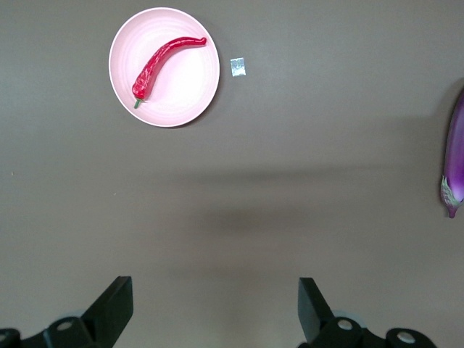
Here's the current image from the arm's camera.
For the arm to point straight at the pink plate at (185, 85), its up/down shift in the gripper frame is 20 centimeters up.
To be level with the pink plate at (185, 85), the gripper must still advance 37 centimeters.
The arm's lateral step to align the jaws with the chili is 15 centimeters to the left.
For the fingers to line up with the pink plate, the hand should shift 8 centimeters to the left.
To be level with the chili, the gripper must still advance 35 centimeters.
